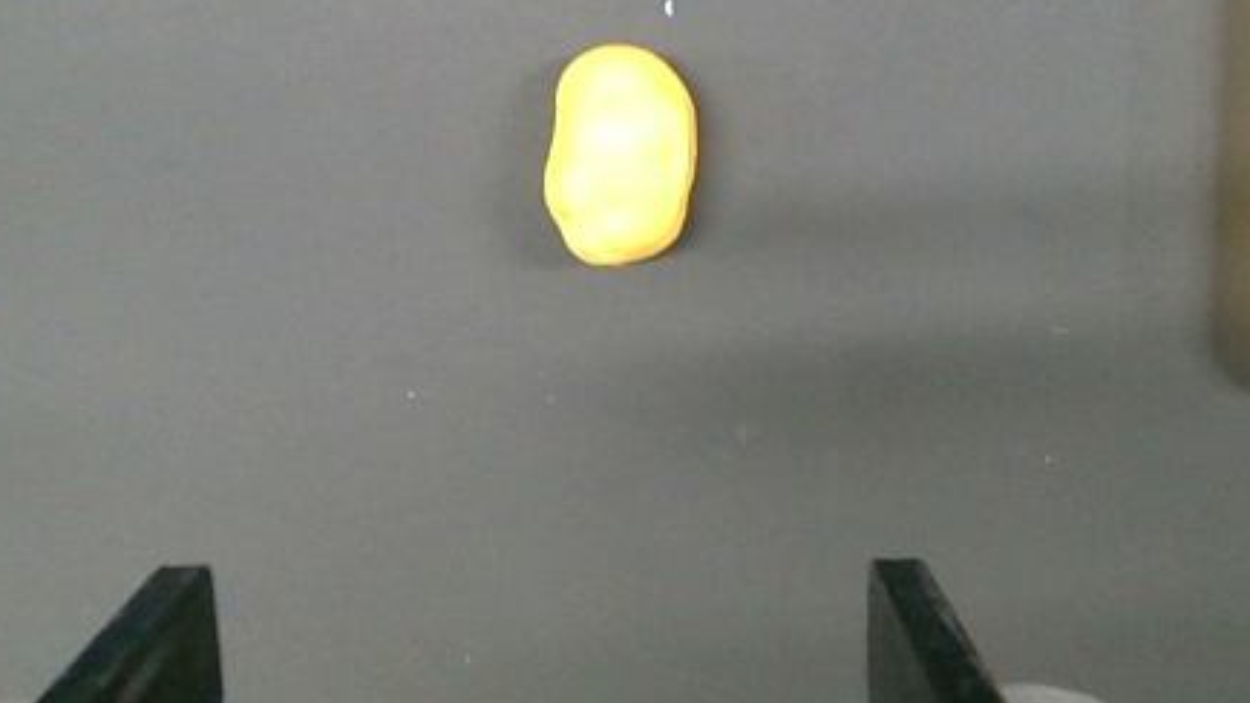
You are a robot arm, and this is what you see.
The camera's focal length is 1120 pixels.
how far away is the potato from the camera in this shot
Use meters. Answer in JSON.
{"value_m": 0.455}

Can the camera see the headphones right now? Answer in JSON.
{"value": false}

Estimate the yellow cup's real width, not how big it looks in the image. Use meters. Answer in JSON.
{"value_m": null}

